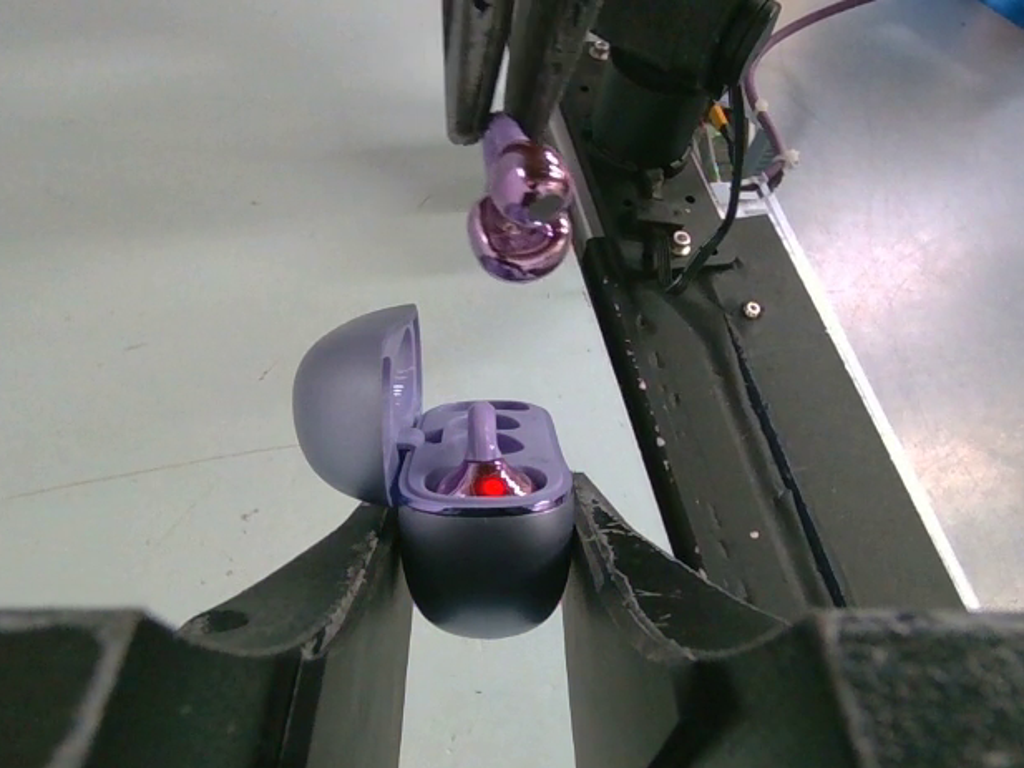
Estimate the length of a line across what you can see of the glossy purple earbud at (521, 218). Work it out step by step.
Actual size ~ 2.3 cm
Endpoints: (510, 279), (535, 143)
Size in pixels = sqrt((535 - 510)**2 + (279 - 143)**2) = 138 px
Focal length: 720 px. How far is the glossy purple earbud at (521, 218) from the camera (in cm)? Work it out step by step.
Depth = focal length * actual size / size in pixels = 720 * 2.3 / 138 = 12.0 cm
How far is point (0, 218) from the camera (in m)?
0.370
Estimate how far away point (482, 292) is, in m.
0.386
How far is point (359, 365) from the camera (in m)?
0.106
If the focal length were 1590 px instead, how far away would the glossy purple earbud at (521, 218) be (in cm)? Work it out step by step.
Depth = focal length * actual size / size in pixels = 1590 * 2.3 / 138 = 26.5 cm
